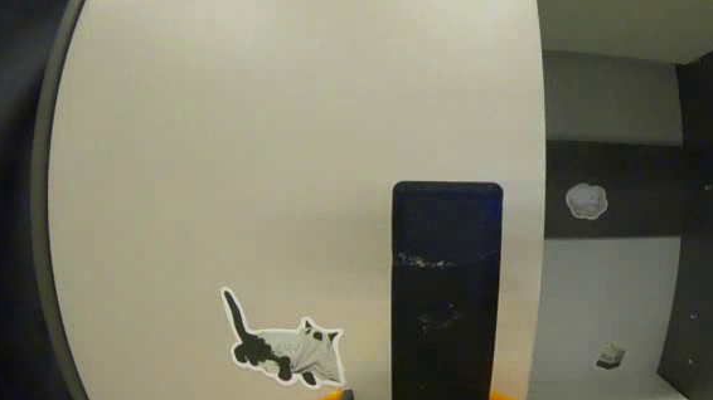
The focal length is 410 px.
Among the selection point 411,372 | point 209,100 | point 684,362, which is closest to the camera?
point 411,372

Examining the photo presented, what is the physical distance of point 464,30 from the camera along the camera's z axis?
149 millimetres

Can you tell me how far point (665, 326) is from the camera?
1.298ft

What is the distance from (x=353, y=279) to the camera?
159 mm

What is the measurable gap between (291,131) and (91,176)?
0.13 m

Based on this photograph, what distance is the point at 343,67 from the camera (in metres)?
0.16

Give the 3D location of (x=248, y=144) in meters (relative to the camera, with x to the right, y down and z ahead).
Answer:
(-0.047, -0.027, 0.168)

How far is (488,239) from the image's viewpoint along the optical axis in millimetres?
108

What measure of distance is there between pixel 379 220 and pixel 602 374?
486 mm

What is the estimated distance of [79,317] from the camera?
0.646ft

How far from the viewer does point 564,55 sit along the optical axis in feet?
1.34

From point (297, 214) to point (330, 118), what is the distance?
4.6cm

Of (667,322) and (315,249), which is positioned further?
(667,322)

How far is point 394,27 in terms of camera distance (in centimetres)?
15.5

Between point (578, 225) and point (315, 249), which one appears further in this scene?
point (578, 225)

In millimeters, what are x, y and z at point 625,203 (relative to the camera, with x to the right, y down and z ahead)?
(319, 5, 404)

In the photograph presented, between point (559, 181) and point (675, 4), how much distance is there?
0.26 meters

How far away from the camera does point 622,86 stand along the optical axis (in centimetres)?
39.5

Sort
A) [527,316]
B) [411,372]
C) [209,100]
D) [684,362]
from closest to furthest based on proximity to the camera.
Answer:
[411,372] → [527,316] → [209,100] → [684,362]

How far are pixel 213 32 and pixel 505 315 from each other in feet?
0.65

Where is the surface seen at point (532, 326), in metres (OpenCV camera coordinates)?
(0.069, 0.058, 0.143)

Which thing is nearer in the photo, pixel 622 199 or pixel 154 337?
pixel 154 337

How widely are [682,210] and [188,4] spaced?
553mm
